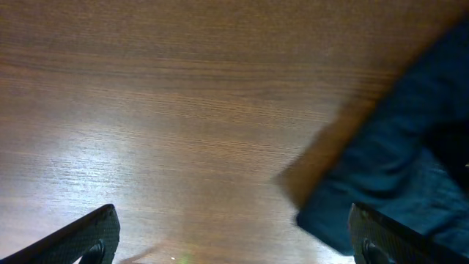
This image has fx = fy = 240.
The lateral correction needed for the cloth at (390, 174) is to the right.
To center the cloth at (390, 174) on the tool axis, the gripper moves 0.182 meters right and 0.093 meters down.
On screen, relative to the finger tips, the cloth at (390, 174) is higher.
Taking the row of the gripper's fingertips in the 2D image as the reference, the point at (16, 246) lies below it.
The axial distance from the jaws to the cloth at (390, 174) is 0.155 meters.
